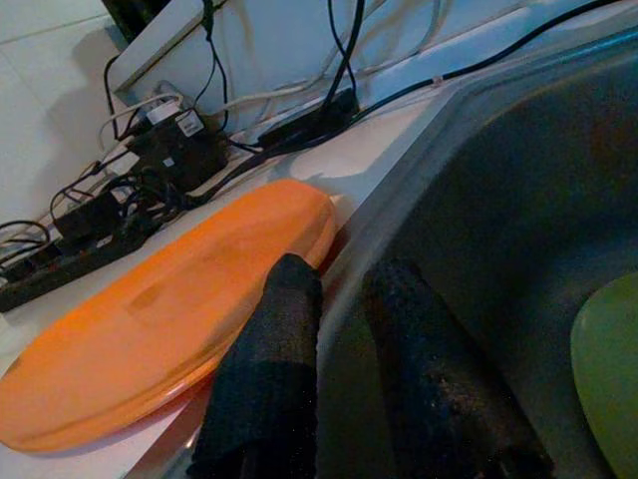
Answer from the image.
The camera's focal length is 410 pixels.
Give me the depth of the surface at [291, 249]. I need it in mm. Reply in plain English.
=> The estimated depth of the surface at [291, 249] from the camera is 215 mm.
Give me the depth of the surface at [52, 76]. I need it in mm. Reply in plain English.
=> The estimated depth of the surface at [52, 76] from the camera is 701 mm.
Give me the depth of the surface at [237, 221]. I need it in mm. Reply in plain English.
=> The estimated depth of the surface at [237, 221] from the camera is 300 mm.
Give me the depth of the surface at [255, 381]. I need it in mm. Reply in plain English.
=> The estimated depth of the surface at [255, 381] from the camera is 62 mm.
Give me the depth of the surface at [387, 171]. I need it in mm. Reply in plain English.
=> The estimated depth of the surface at [387, 171] from the camera is 296 mm.
Give me the depth of the surface at [474, 103]. I need it in mm. Reply in plain English.
=> The estimated depth of the surface at [474, 103] from the camera is 323 mm.
